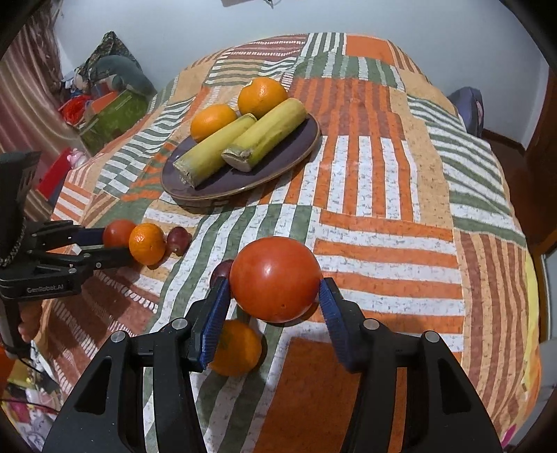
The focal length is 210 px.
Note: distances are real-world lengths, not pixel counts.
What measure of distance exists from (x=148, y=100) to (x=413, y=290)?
183.4 centimetres

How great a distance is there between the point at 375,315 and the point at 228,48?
0.66 m

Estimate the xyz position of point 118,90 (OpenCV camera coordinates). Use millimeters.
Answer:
(-1078, -983, 970)

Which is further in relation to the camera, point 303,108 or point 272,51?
point 272,51

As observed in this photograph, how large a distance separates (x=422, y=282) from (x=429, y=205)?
0.231ft

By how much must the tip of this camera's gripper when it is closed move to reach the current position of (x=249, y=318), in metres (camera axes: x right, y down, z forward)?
(-0.016, 0.019, 0.000)

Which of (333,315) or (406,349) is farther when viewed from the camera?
(333,315)

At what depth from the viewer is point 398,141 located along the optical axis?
0.611 ft

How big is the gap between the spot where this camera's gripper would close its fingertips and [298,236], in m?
0.04

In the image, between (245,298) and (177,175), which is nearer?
(245,298)

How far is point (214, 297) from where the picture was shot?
0.317ft

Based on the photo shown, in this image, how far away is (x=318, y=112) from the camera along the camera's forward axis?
26.8 cm

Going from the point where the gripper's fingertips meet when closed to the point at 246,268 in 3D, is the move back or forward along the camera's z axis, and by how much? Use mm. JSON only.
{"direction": "back", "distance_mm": 19}

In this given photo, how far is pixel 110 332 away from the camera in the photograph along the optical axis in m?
0.14

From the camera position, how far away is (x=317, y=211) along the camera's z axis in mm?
162

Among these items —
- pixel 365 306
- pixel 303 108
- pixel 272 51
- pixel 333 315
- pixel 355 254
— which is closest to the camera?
pixel 333 315

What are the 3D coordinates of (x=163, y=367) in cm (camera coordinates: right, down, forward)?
(-3.4, 4.3, 5.2)

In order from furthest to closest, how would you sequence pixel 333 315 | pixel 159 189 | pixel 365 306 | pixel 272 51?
pixel 272 51, pixel 159 189, pixel 365 306, pixel 333 315

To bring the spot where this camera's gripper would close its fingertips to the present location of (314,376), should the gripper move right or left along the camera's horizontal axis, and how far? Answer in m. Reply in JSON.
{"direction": "right", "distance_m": 0.022}

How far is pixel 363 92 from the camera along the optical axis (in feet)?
0.88

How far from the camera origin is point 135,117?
3.835ft

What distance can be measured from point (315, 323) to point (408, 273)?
7.2 centimetres

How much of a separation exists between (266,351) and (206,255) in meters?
0.09

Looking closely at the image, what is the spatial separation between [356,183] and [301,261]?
9.8 centimetres

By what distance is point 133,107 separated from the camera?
1.12 m

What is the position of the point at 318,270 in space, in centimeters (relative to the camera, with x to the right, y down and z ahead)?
(2.6, 2.2, 11.8)

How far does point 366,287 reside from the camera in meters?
0.12
